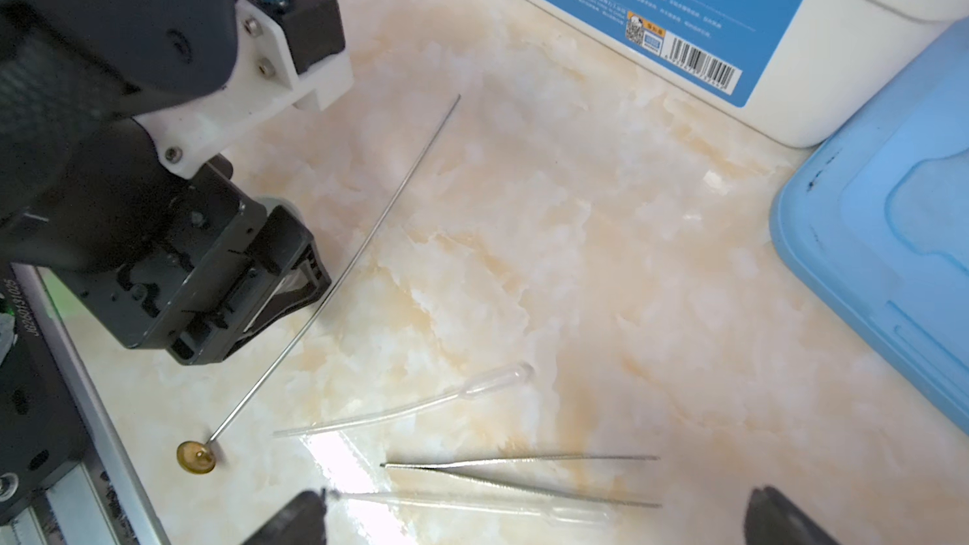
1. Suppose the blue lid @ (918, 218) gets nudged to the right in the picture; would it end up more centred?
no
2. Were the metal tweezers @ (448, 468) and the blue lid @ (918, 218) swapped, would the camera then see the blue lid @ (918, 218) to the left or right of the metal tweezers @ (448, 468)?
left
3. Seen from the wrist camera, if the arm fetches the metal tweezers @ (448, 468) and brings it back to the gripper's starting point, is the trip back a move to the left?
no
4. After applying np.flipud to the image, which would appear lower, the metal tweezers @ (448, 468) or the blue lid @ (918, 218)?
the blue lid
